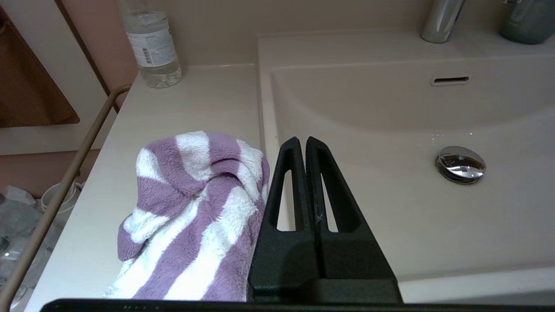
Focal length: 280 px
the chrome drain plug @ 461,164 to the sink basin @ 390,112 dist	134 millimeters
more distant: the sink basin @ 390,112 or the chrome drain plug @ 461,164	the sink basin
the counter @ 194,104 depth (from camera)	449 millimeters
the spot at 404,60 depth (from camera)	439 millimeters
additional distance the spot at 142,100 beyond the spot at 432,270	147 millimeters
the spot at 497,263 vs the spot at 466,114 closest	the spot at 497,263
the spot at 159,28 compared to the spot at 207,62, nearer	the spot at 159,28
